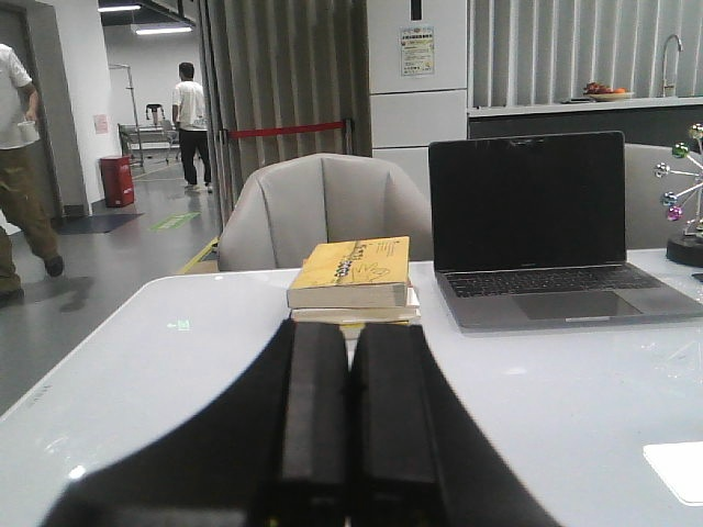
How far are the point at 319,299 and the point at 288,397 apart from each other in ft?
1.847

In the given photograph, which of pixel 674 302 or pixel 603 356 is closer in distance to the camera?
pixel 603 356

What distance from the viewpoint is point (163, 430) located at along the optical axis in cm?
49.0

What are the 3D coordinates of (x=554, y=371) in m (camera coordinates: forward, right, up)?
(0.550, 0.205, -0.135)

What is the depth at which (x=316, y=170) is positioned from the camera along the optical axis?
1232 mm

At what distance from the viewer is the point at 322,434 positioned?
3.12 inches

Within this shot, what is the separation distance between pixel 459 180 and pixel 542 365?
0.349 m

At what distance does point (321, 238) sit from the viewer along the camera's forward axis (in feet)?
4.007

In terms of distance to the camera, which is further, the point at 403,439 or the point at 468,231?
the point at 468,231

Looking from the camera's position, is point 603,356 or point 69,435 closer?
point 69,435

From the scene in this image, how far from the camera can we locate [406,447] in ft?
0.245

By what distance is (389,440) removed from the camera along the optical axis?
0.248 feet

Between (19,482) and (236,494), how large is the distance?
0.476 meters

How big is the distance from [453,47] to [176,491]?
3343mm

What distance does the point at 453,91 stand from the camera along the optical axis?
3.198m

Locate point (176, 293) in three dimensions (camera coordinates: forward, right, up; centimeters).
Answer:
(84.4, -27.5, -8.5)

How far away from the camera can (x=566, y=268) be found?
83.2cm

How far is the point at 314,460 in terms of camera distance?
0.074 m

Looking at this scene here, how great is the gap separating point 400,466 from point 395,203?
3.612ft

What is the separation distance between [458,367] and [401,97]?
2.853m

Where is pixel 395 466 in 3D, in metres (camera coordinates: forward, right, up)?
(0.071, 0.006, -0.030)

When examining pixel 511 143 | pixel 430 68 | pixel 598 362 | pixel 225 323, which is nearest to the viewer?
pixel 598 362

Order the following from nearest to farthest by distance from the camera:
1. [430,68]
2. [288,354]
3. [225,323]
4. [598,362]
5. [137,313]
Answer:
[288,354]
[598,362]
[225,323]
[137,313]
[430,68]
